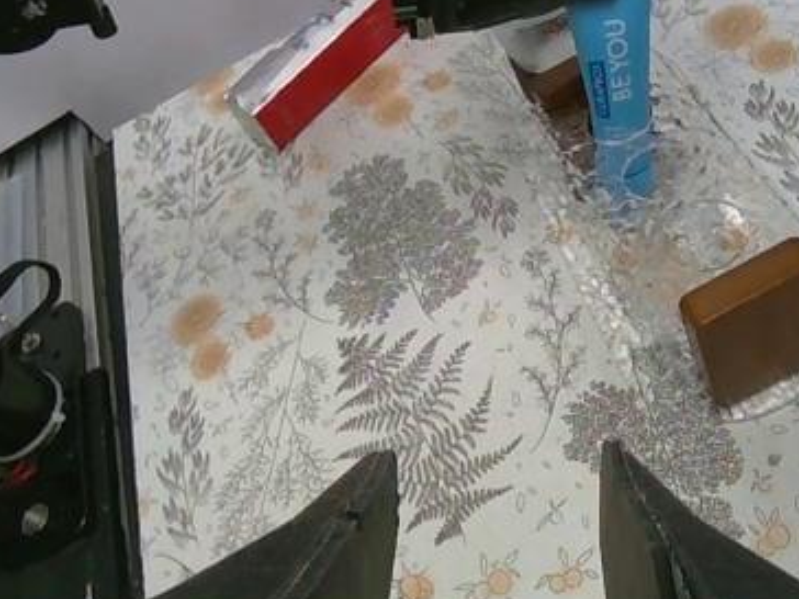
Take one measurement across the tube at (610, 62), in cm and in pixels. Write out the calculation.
True span ≈ 3.2 cm
Edges: (580, 62), (648, 62)
Apparent span = 648 − 580 = 68 px
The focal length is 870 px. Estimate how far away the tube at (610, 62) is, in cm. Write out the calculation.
Distance from the camera = focal length × true span ÷ apparent span = 870 × 3.2 ÷ 68 = 40.9 cm
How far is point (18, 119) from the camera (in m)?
0.75
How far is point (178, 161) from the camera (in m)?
0.68
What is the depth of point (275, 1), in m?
0.75
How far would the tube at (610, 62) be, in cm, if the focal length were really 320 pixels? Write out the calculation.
Distance from the camera = focal length × true span ÷ apparent span = 320 × 3.2 ÷ 68 = 15.1 cm
